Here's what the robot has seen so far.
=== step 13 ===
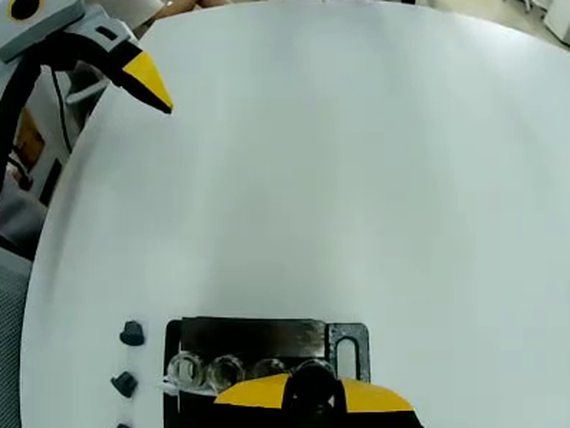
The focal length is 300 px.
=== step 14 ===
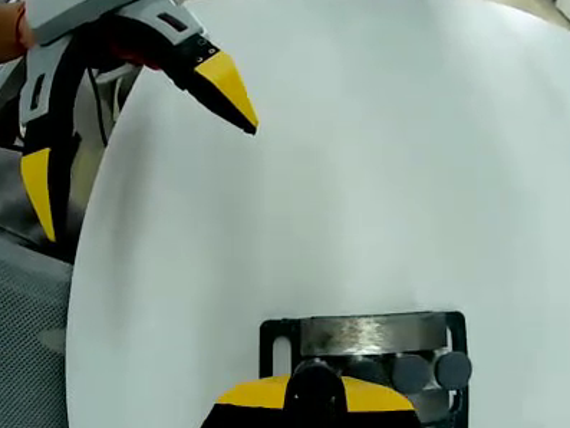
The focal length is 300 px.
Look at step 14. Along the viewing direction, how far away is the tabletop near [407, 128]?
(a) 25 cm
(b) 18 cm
a

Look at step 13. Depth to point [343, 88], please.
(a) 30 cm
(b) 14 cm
a

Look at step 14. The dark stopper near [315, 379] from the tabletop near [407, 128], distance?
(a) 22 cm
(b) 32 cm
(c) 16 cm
a

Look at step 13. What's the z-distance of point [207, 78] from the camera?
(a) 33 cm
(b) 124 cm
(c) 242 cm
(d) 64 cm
a

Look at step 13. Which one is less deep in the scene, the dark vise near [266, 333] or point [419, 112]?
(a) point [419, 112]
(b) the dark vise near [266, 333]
b

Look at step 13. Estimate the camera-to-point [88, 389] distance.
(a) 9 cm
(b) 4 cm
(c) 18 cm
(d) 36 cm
c

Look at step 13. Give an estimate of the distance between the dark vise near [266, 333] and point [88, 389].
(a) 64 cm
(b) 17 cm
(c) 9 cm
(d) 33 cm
b

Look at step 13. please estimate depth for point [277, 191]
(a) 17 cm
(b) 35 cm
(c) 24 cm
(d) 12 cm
c

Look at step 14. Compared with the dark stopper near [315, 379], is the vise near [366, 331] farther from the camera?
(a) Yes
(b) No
a

